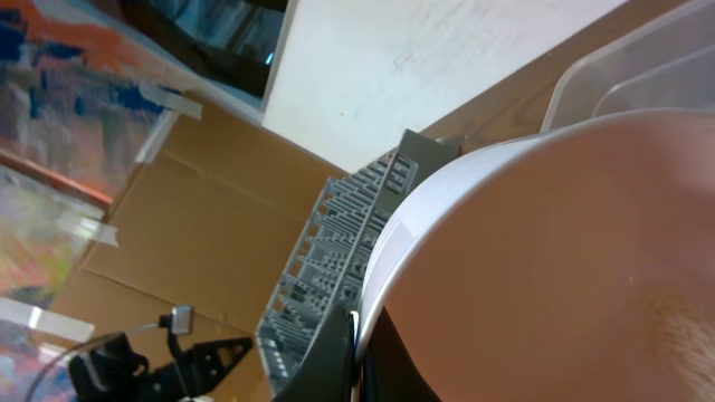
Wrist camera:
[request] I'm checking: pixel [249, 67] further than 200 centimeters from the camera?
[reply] No.
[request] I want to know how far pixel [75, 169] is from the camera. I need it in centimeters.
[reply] 94.4
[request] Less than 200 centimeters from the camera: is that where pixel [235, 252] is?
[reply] Yes.
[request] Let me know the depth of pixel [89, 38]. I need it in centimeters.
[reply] 96.9
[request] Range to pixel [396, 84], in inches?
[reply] 28.1
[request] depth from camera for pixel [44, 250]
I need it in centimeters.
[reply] 91.1
